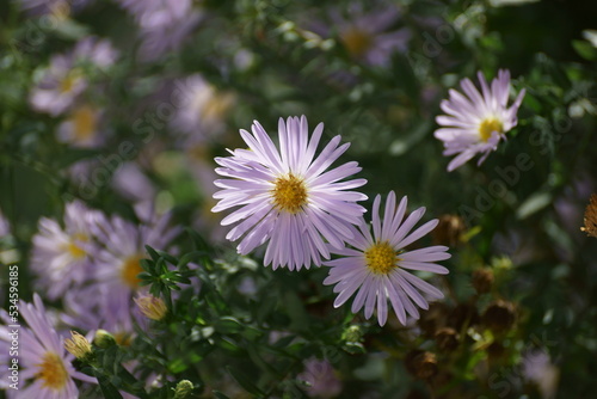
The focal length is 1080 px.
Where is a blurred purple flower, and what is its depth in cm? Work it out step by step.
Position in the image: (477, 118)
Opposite edges: (448, 171), (509, 72)
Size in pixels = sqrt((509 - 448)^2 + (171 - 72)^2) = 116 px
Physical size: about 2.5 cm
Distance from the camera = focal length * physical size / size in pixels = 1080 * 2.5 / 116 = 23.3 cm
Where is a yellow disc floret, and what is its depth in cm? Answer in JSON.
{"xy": [289, 194], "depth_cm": 21.1}
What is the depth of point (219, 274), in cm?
22.4
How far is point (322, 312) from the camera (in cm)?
23.9
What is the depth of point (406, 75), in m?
0.262
